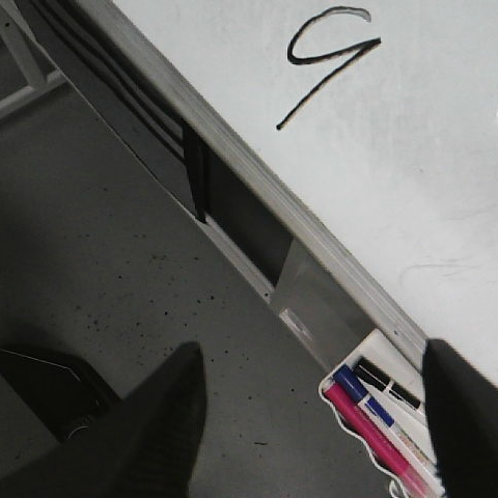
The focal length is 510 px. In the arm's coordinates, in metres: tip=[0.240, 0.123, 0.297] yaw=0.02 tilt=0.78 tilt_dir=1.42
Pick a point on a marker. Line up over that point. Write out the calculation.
Marker: at (347, 379)
Where the gripper would land: (239, 454)
Gap right in the picture: about 0.077 m
Gap up in the picture: about 0.046 m
Picture right, in the arm's axes = (cos(yaw), sin(yaw)) = (cos(0.02), sin(0.02)) = (1.000, 0.020)
Picture up, in the arm's axes = (-sin(yaw), cos(yaw)) = (-0.020, 1.000)
Move = gap right * picture right + gap up * picture up = 0.077 * (1.000, 0.020) + 0.046 * (-0.020, 1.000) = (0.076, 0.048) m
Goal = tip + move = (0.240, 0.123) + (0.076, 0.048) = (0.316, 0.171) m
Length of the move = sqrt(0.076^2 + 0.048^2) = 0.090 m
Lined up already (within 0.02 m)? 0.090 >= 0.02, so no
